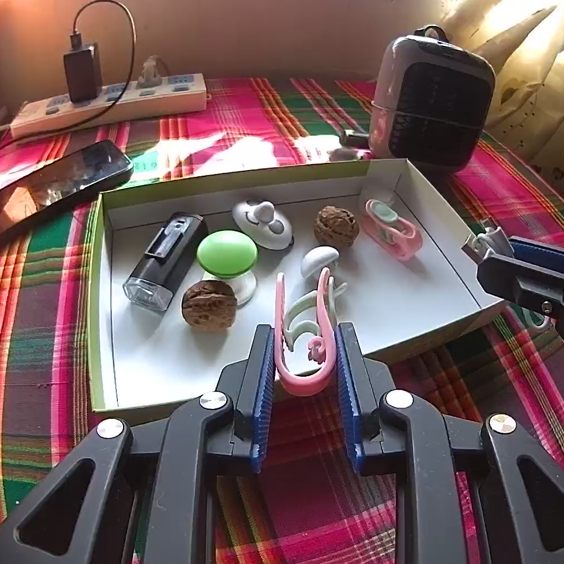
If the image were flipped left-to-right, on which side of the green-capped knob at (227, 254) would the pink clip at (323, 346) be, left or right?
Left.
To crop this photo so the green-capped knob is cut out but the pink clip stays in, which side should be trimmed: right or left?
Left.
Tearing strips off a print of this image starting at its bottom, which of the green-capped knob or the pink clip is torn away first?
The pink clip.
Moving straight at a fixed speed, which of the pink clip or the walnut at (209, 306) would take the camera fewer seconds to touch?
The pink clip.
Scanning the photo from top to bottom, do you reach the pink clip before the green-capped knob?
No.
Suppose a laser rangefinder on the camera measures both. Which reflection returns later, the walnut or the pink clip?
The walnut.
